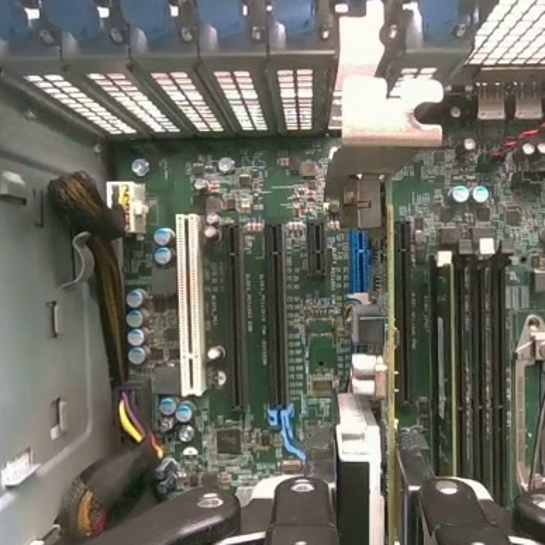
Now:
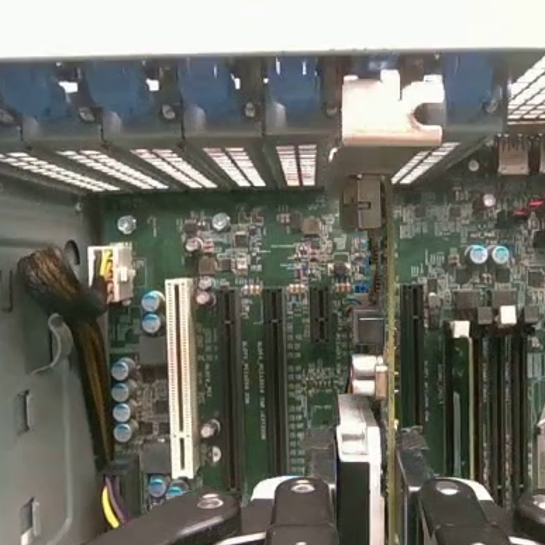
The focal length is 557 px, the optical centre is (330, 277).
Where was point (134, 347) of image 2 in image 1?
[147, 279]
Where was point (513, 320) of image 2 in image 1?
[491, 251]
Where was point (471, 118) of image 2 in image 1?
[443, 41]
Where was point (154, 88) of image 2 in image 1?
[174, 13]
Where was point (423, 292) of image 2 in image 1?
[410, 228]
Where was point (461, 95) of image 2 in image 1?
[434, 18]
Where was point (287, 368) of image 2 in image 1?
[287, 298]
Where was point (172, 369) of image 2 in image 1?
[182, 296]
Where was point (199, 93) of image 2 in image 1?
[213, 15]
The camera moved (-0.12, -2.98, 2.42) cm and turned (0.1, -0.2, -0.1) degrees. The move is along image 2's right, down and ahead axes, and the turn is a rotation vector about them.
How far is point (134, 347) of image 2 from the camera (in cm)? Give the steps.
In image 1: (147, 279)
Lens distortion: small
Without the rotation = (147, 279) rotated by (-0.1, 0.2, 0.1) degrees = (149, 280)
Shift in y = 280 - 347 = -67 px
Pixels from centre = 280 - 277 = 3 px
Depth = (focal length × move down - pixels from centre × move ahead) / shift = (557 × (-2.98) - 3 × 2.42) / (-67) = (-1659.86 - 7.26) / (-67) = -1667.12 / (-67) = 24.9 cm
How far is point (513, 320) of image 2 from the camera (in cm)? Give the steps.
In image 1: (491, 251)
Lens distortion: small
Without the rotation = (491, 251) rotated by (-0.1, 0.2, 0.1) degrees = (493, 252)
Shift in y = 252 - 320 = -68 px
Pixels from centre = 252 - 277 = -25 px
Depth = (focal length × move down - pixels from centre × move ahead) / shift = (557 × (-2.98) - (-25) × 2.42) / (-68) = (-1659.86 - (-60.5)) / (-68) = -1599.36 / (-68) = 23.5 cm
